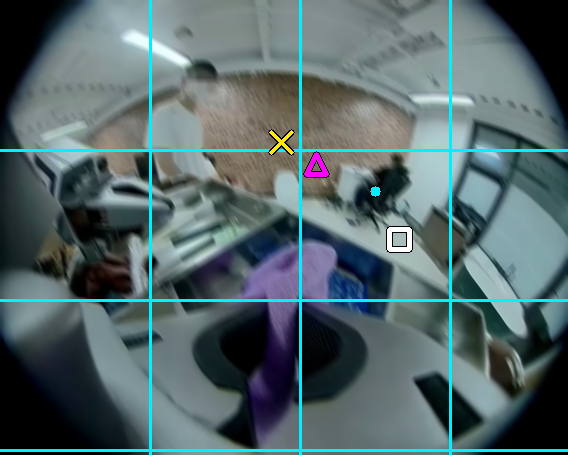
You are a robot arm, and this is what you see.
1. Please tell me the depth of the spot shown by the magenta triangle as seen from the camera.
about 10.1 feet
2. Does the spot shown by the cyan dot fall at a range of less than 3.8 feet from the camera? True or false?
false
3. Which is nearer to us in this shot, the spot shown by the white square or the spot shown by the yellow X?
the spot shown by the white square
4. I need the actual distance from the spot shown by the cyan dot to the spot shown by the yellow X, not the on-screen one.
about 7.4 feet
